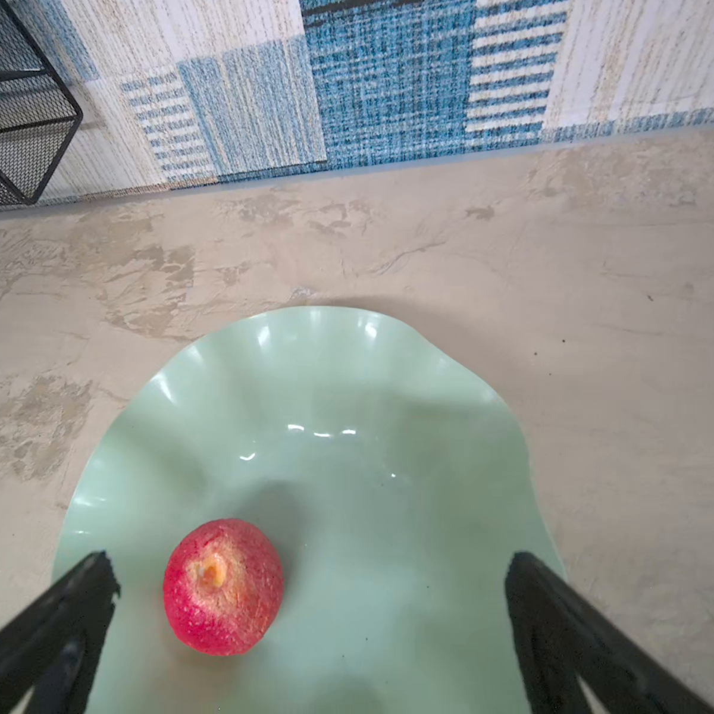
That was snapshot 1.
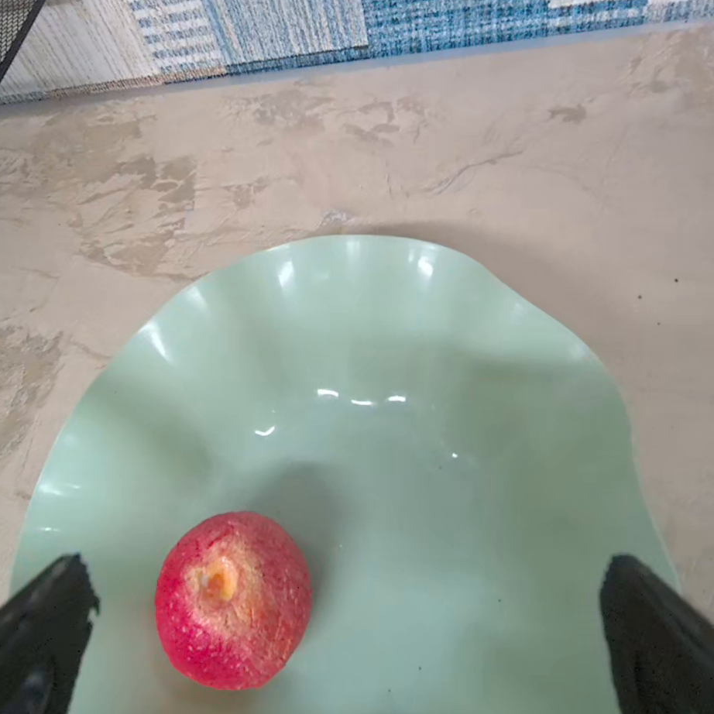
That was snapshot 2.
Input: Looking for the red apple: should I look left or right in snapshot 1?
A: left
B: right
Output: A: left
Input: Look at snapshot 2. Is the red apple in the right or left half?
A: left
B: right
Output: A: left
